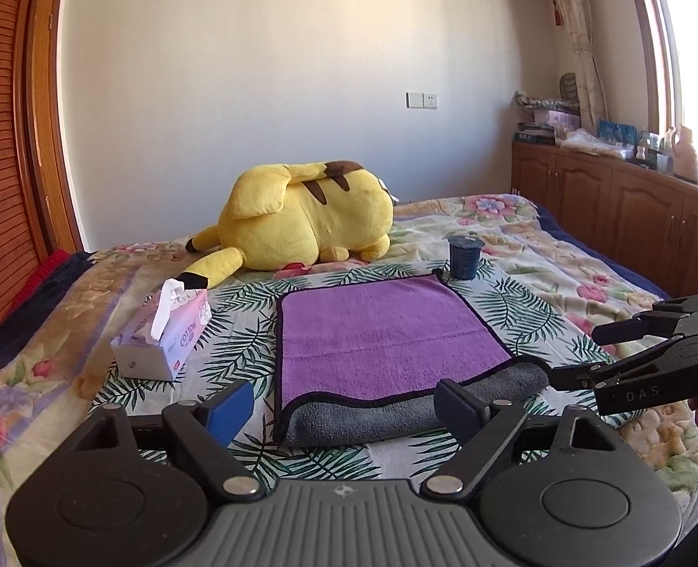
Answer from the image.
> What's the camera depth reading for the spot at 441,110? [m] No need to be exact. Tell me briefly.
Close to 1.64 m.
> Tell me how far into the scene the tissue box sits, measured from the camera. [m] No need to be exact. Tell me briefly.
I'd estimate 0.36 m.
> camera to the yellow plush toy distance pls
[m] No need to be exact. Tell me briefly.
Looks like 0.71 m.
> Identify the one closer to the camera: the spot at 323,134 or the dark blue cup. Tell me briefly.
The nearer one is the dark blue cup.
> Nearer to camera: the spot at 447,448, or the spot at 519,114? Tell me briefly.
The spot at 447,448, I think.
